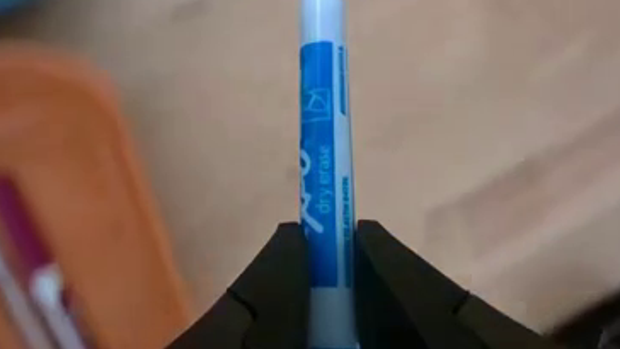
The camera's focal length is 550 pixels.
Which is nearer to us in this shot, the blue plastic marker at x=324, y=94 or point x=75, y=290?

The blue plastic marker at x=324, y=94, by the look of it.

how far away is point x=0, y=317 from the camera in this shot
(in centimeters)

The depth is 23.7cm.

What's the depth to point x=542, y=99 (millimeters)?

Roughly 297mm.

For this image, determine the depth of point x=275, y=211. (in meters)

0.269m, roughly.

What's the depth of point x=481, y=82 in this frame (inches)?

I'd estimate 11.3in.

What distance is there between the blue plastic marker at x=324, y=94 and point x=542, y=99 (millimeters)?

224mm

